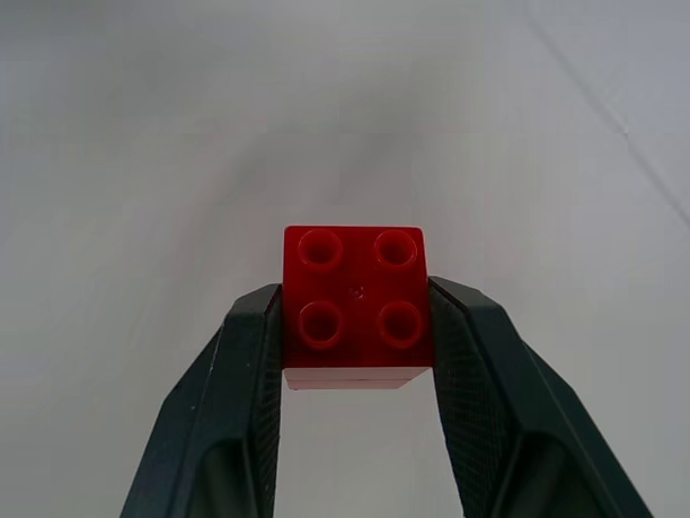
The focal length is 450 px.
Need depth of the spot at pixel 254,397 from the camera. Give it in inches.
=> The camera is 2.4 inches from the spot at pixel 254,397.
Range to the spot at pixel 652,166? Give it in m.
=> Maybe 0.267 meters.
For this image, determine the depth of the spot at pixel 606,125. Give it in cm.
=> The depth is 27.6 centimeters.
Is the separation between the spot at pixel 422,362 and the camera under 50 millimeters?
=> No.
